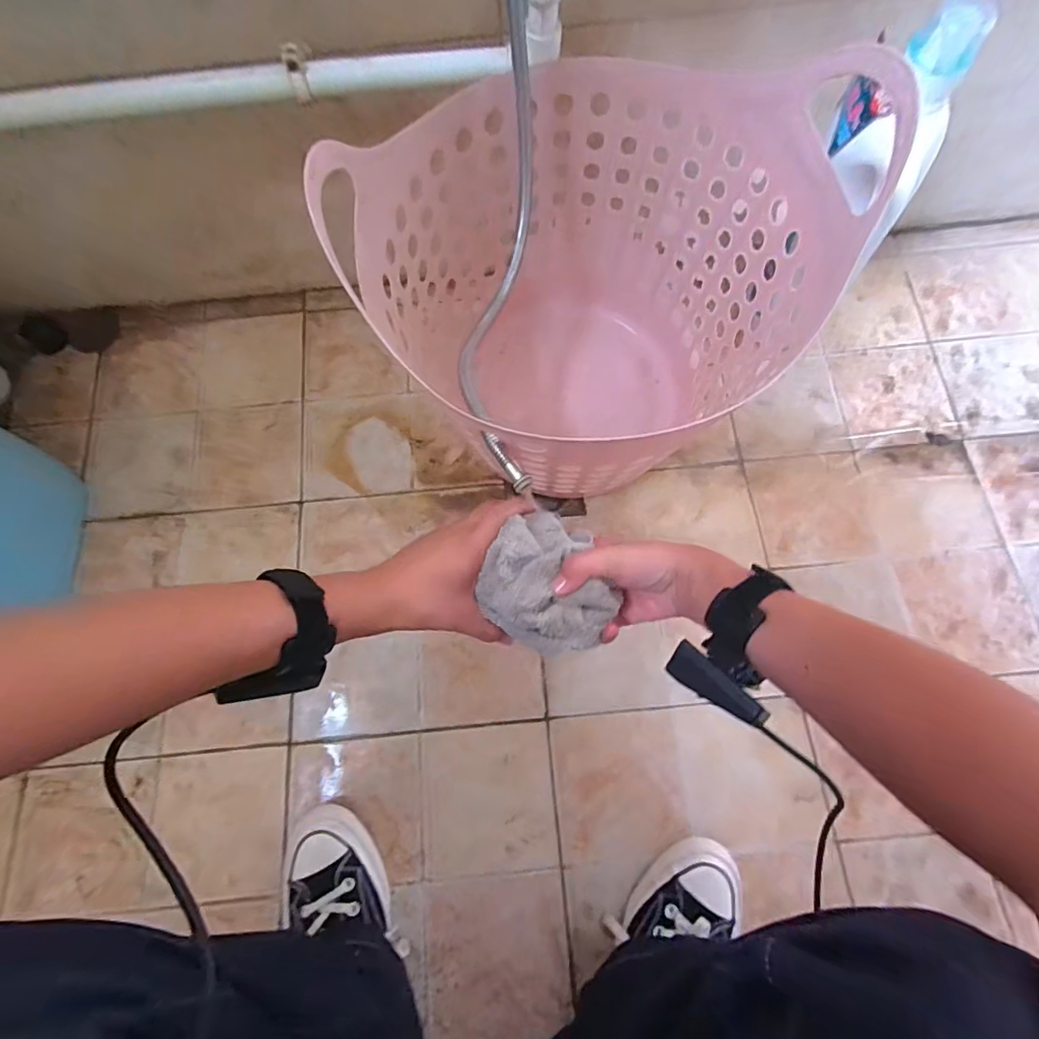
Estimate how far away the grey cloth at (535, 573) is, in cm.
38.6
